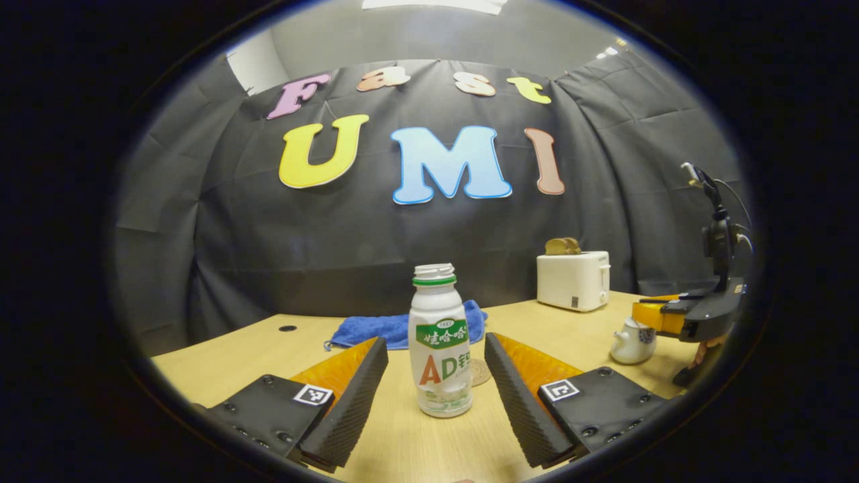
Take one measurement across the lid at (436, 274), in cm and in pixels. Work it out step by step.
Actual span ≈ 3.4 cm
Edges: (415, 276), (453, 273)
Apparent span = √((453 - 415)² + (276 - 273)²) = 38 px
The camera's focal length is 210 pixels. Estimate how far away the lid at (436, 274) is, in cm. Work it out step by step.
Depth = focal length × actual span / apparent span = 210 × 3.4 / 38 = 18.8 cm
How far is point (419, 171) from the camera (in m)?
0.622
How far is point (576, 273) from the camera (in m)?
0.455
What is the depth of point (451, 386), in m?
0.175
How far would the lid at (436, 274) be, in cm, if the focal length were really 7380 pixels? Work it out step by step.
Depth = focal length × actual span / apparent span = 7380 × 3.4 / 38 = 660.3 cm
